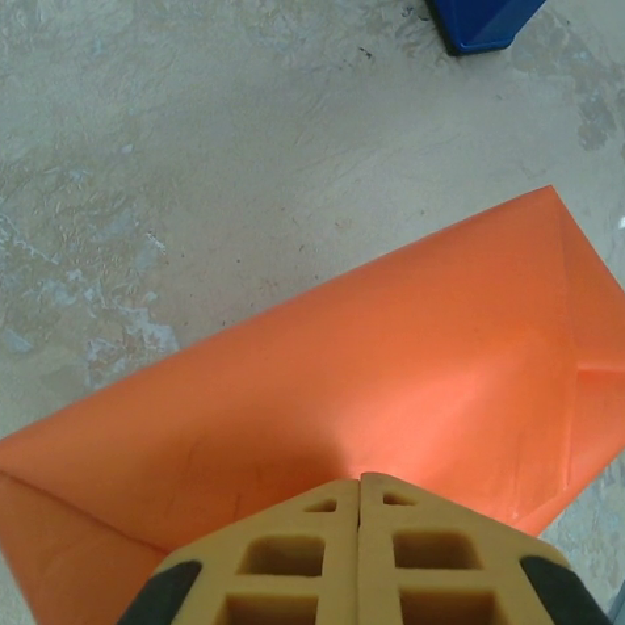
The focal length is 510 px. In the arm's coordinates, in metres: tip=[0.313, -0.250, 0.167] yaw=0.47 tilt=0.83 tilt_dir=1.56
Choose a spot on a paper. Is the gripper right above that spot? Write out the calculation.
Paper: pixel (373, 356)
Spot straight below the gripper: (198, 466)
Error right in the picture ≈ 0.004 m
Error up in the picture ≈ 0.027 m
Picture right, in the arm's axes = (cos(yaw), sin(yaw)) = (cos(0.47), sin(0.47)) = (0.892, 0.453)
Picture up, in the arm's axes = (-sin(yaw), cos(yaw)) = (-0.453, 0.892)
Move = error right × picture right + error up × picture up = 0.004 × (0.892, 0.453) + 0.027 × (-0.453, 0.892) = (-0.009, 0.026) m
Goal = tip + move = (0.313, -0.250) + (-0.009, 0.026) = (0.304, -0.224) m
Length of the move = √((-0.009)² + 0.026²) = 0.028 m
Lined up (within 0.02 m)? 0.028 ≥ 0.02, so no
